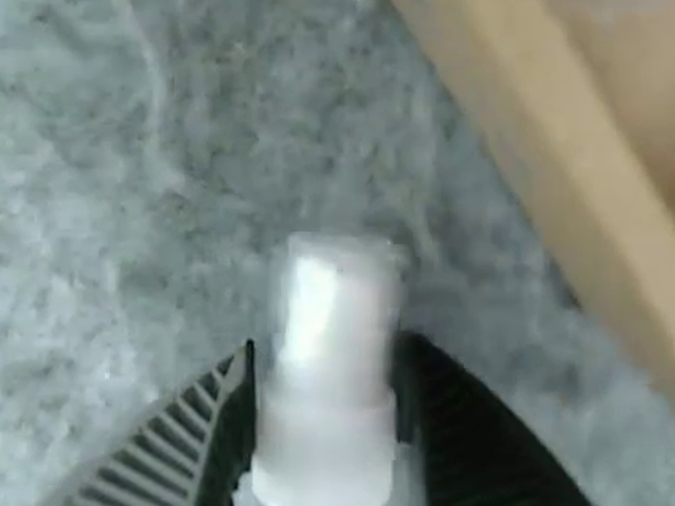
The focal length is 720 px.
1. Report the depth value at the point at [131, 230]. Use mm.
124 mm or so.
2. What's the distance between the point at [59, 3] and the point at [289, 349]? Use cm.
Approximately 6.6 cm.
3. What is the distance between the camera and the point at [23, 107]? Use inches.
Close to 4.7 in.
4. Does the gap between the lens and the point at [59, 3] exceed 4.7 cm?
Yes
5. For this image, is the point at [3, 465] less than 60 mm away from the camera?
No
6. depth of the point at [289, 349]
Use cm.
The point at [289, 349] sits about 11.7 cm away.
